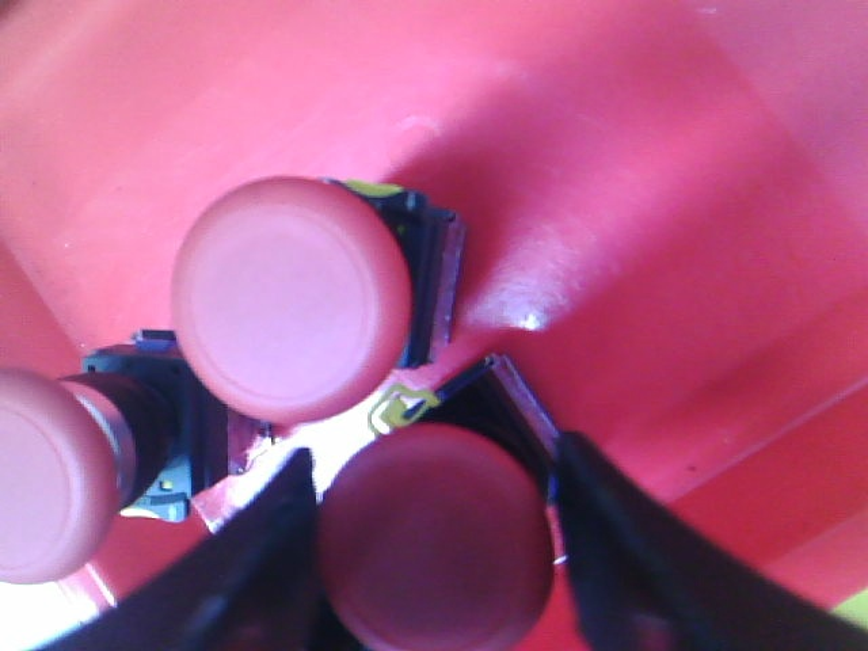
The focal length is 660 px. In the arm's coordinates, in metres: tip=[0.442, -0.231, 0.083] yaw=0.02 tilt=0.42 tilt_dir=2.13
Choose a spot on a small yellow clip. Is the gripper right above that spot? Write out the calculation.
Small yellow clip: pixel (396, 403)
Spot straight below the gripper: (442, 491)
Gap right in the image ≈ -0.024 m
Gap up in the image ≈ 0.008 m
Image right, in the arm's axes = (cos(yaw), sin(yaw)) = (cos(0.02), sin(0.02)) = (1.000, 0.020)
Image up, in the arm's axes = (-sin(yaw), cos(yaw)) = (-0.020, 1.000)
Move = gap right × image right + gap up × image up = -0.024 × (1.000, 0.020) + 0.008 × (-0.020, 1.000) = (-0.024, 0.008) m
New position = tip + move = (0.442, -0.231) + (-0.024, 0.008) = (0.418, -0.223) m
Distance to move = √((-0.024)² + 0.008²) = 0.025 m
Lined up (within 0.02 m)? 0.025 ≥ 0.02, so no
